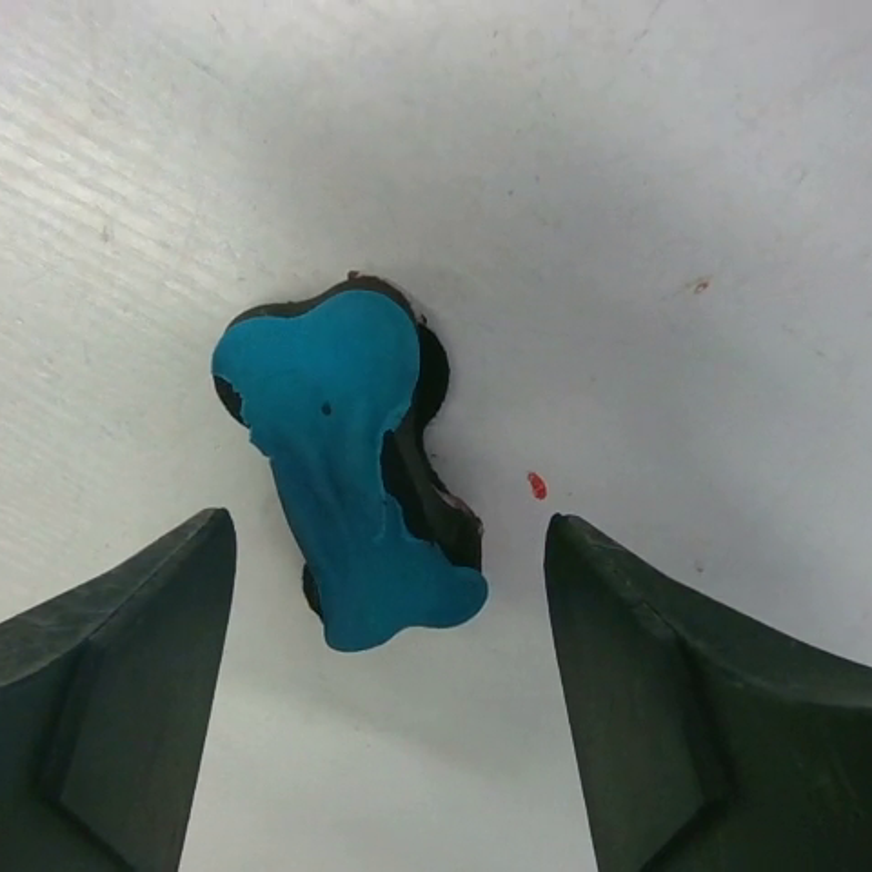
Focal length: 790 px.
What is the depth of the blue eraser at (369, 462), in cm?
15.7
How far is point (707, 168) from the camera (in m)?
0.146
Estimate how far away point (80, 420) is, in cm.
16.5
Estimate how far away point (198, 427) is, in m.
0.167
